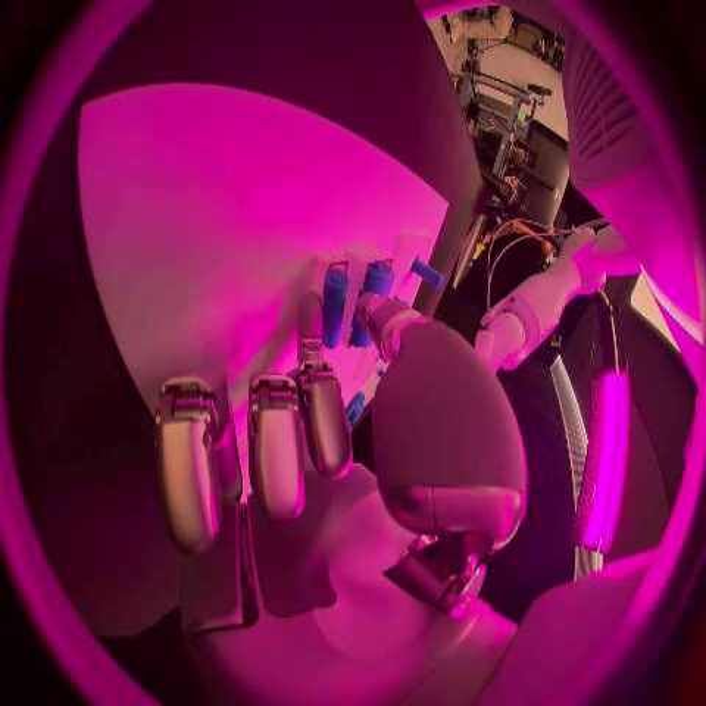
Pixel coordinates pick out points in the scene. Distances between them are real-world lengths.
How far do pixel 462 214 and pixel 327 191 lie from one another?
445mm

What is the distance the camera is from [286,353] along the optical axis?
0.140 metres

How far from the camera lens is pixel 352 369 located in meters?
0.267

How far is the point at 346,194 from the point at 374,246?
0.194 feet

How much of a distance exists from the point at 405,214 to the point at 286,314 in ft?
0.481

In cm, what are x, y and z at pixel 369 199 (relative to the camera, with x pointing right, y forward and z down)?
(1.6, 13.0, -9.2)

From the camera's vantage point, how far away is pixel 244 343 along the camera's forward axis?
10.6 centimetres

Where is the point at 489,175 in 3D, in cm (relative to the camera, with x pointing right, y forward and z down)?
(41.5, 40.3, -41.8)

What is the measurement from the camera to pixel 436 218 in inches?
9.95

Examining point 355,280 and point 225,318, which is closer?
point 225,318

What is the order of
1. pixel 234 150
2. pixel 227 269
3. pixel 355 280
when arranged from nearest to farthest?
pixel 234 150 < pixel 227 269 < pixel 355 280

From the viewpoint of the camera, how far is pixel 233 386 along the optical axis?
11.2 centimetres

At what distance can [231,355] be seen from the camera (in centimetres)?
10.2

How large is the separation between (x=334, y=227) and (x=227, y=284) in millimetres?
73

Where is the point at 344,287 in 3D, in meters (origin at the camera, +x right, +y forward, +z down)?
(-0.002, 0.121, -0.033)

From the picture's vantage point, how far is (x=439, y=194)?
0.730 feet

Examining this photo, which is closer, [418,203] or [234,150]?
[234,150]

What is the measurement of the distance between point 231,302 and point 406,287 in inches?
9.48

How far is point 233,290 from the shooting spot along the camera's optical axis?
0.085 meters

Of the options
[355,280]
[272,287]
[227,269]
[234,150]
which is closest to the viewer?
[234,150]

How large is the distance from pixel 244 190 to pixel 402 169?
13.7 centimetres

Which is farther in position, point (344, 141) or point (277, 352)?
point (277, 352)

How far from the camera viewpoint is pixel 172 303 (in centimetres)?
6.3
